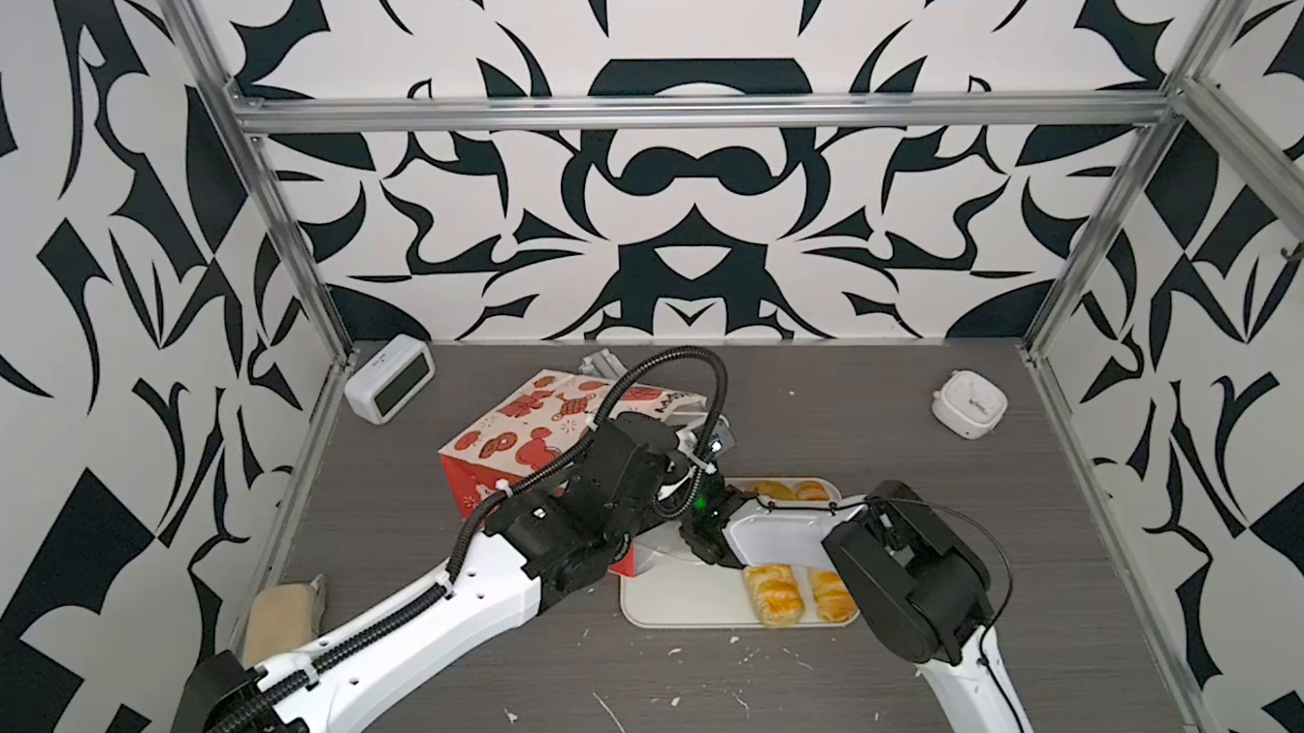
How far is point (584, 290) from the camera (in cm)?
118.9
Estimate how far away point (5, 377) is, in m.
0.638
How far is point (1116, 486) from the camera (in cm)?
108.4
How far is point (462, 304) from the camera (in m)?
1.215
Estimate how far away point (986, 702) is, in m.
0.613
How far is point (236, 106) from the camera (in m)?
0.932
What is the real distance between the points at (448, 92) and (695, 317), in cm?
50.8
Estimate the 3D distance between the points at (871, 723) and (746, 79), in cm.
80.8
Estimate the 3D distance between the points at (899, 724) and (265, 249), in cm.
105.8
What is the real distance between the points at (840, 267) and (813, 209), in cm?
12.5
